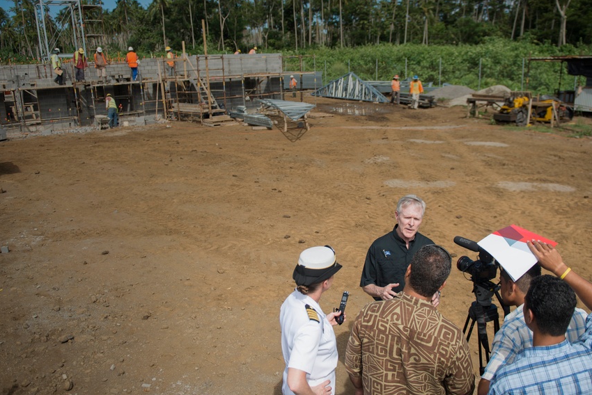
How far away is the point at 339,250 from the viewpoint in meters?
7.76

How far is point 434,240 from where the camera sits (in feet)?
26.6

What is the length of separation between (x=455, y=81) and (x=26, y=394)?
3509 centimetres

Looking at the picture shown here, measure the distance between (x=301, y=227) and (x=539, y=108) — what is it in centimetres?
1610

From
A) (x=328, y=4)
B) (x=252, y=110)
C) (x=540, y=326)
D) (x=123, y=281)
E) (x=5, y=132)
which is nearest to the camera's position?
(x=540, y=326)

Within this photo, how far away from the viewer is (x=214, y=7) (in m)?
72.6

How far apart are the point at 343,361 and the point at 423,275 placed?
2880 mm

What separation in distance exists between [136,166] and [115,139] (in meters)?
6.14

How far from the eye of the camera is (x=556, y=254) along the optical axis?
2521 millimetres

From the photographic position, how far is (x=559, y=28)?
52918 millimetres

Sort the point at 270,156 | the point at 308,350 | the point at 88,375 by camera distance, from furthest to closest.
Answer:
the point at 270,156 → the point at 88,375 → the point at 308,350

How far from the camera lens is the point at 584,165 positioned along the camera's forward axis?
1317 centimetres

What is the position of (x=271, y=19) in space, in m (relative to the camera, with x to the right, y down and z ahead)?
(-4.10, -29.99, 79.34)

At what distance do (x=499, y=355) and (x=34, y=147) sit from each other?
18992 mm

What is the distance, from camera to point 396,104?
1110 inches

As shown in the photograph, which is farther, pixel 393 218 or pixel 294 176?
pixel 294 176

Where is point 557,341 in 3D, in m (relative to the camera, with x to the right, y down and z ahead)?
(1.20, 0.66, 2.09)

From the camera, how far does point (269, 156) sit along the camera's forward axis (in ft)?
49.5

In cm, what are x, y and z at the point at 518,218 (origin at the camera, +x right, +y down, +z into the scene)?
(442, 42, 913)

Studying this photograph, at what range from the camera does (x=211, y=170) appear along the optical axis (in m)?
13.4

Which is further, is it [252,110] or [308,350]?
[252,110]

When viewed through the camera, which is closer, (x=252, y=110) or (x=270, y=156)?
(x=270, y=156)

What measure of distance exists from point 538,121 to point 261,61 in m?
15.5
